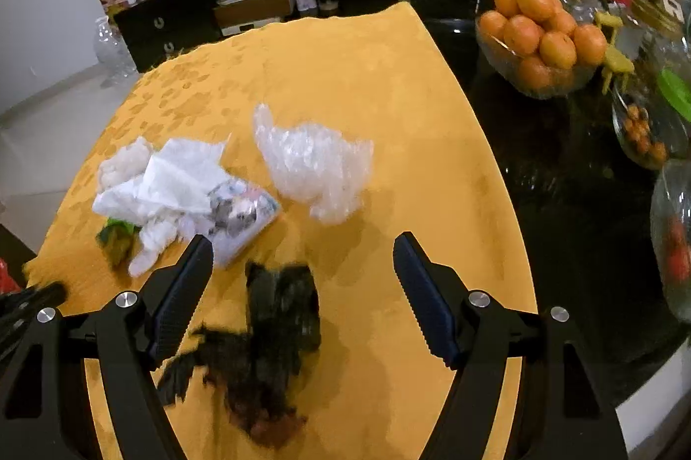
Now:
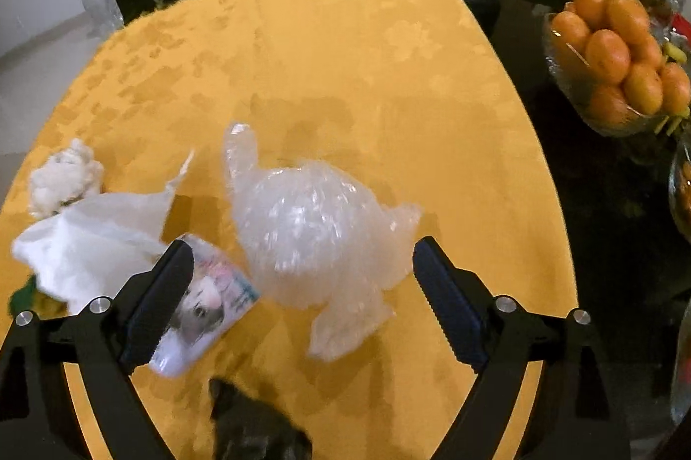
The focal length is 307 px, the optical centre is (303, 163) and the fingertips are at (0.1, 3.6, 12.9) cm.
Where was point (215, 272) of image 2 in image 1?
[249, 196]
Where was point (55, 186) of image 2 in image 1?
[124, 168]
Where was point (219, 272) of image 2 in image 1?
[252, 195]
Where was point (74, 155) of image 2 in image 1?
[140, 144]
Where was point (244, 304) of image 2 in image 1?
[269, 212]
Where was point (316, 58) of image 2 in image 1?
[310, 77]
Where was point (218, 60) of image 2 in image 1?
[238, 85]
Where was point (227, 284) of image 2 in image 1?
[258, 199]
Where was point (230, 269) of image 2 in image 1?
[260, 192]
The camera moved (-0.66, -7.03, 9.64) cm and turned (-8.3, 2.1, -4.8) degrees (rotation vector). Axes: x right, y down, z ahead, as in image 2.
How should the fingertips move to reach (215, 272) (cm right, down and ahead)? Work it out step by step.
In image 1: (249, 196)
Lens distortion: too large to triangulate
Depth by eye ≈ 14.5 cm
Right of the camera ≈ -4.5 cm
Down from the camera ≈ 5.6 cm
From the fingertips = (right, down, depth) - fingertips = (-4.5, 5.6, 14.5) - (0.1, 3.6, 12.9) = (-4.6, 2.0, 1.6) cm
If I closed now, would that point be between the fingertips? no
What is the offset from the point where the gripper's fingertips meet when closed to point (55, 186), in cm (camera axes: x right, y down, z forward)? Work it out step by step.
In image 1: (124, 168)
Lens distortion: too large to triangulate
Depth by eye ≈ 17.8 cm
Right of the camera ≈ -19.2 cm
Down from the camera ≈ 1.8 cm
From the fingertips = (right, down, depth) - fingertips = (-19.2, 1.8, 17.8) - (0.1, 3.6, 12.9) = (-19.3, -1.8, 4.9) cm
If I closed now, would that point be between the fingertips? no
